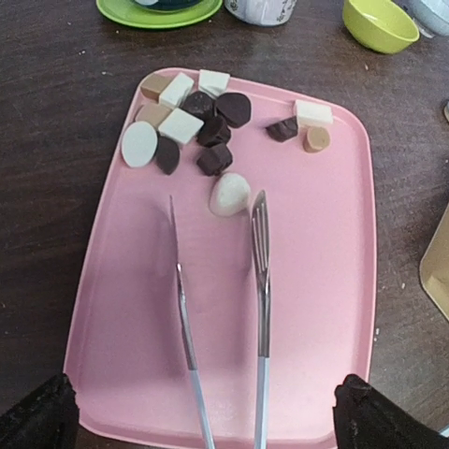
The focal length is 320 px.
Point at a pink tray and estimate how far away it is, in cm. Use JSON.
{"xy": [124, 367], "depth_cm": 20.0}
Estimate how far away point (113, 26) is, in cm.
29.7
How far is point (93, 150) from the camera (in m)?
0.248
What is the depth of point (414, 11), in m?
0.352
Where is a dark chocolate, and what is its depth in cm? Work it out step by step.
Position in the image: (214, 159)
Edge pixels: (201, 170), (227, 149)
Span in the image = sqrt((227 - 201)**2 + (170 - 149)**2) = 33 px
Real span ~ 2.6 cm
Depth = focal length * real span / span in the image = 320 * 2.6 / 33 = 25.2 cm
